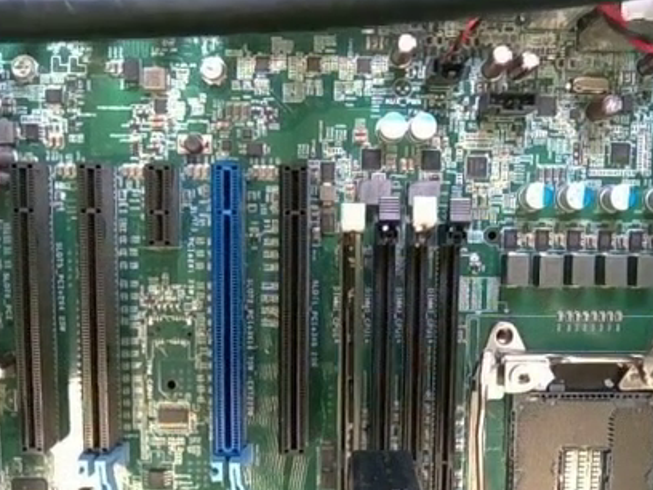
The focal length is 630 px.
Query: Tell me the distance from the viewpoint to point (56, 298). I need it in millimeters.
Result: roughly 202 millimeters
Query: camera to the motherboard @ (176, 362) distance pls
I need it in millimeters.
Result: roughly 203 millimeters
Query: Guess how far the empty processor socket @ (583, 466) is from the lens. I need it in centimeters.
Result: roughly 20.1 centimeters
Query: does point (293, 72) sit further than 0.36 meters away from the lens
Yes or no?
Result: no
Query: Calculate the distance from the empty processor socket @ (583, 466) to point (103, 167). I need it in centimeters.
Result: roughly 18.1 centimeters
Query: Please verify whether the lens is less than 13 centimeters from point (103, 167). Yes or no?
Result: no
